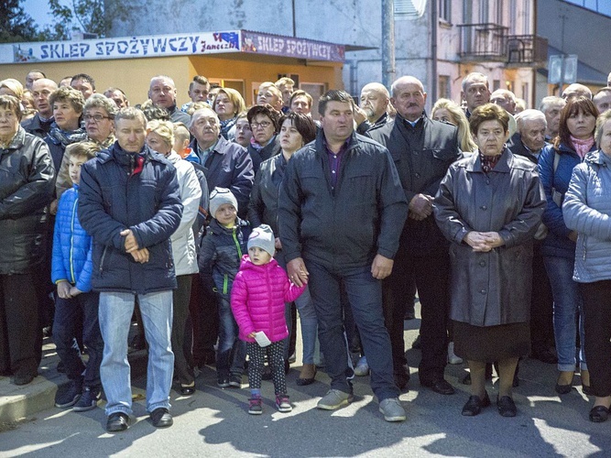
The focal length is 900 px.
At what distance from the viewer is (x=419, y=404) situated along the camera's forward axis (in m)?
6.44

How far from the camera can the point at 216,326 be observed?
7589 millimetres

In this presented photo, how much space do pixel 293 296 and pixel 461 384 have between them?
5.20 ft

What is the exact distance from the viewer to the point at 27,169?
265 inches

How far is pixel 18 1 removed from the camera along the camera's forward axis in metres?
28.9

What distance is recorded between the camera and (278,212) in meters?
6.43

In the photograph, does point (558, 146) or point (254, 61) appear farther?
point (254, 61)

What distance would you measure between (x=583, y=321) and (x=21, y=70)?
60.9 ft

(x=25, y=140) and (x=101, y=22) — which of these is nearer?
(x=25, y=140)

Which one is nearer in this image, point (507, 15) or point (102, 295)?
point (102, 295)

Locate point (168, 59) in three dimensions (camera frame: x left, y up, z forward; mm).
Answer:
(3176, 3906, 20729)

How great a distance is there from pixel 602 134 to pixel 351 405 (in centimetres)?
257

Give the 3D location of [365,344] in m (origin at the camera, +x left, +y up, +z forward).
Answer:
(-0.42, -0.82, 6.34)

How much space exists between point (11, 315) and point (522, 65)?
3054 centimetres

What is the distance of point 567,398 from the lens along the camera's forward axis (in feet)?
21.4

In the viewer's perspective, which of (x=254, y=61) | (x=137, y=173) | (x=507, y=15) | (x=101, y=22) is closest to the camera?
(x=137, y=173)

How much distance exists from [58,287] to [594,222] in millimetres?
3732

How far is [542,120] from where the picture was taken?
749 cm

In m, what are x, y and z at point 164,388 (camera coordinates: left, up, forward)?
(0.97, -1.10, 6.17)

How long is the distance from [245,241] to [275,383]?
132 centimetres

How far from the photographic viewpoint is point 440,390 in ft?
22.0

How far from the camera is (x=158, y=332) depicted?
20.2 feet

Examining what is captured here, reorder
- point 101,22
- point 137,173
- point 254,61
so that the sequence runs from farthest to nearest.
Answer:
point 101,22 > point 254,61 > point 137,173
